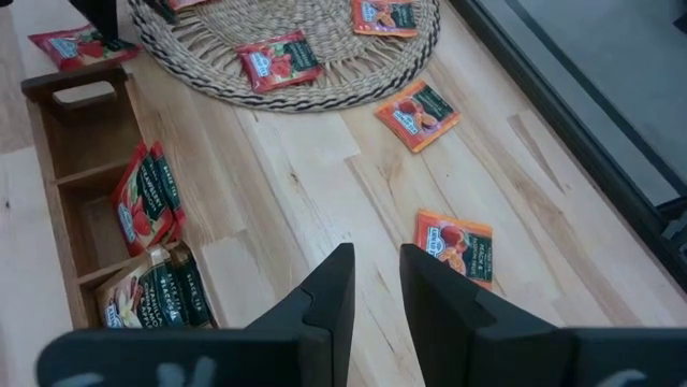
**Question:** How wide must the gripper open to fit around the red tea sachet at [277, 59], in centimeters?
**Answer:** Just about 7.3 centimeters.

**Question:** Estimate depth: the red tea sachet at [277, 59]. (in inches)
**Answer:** About 14.4 inches.

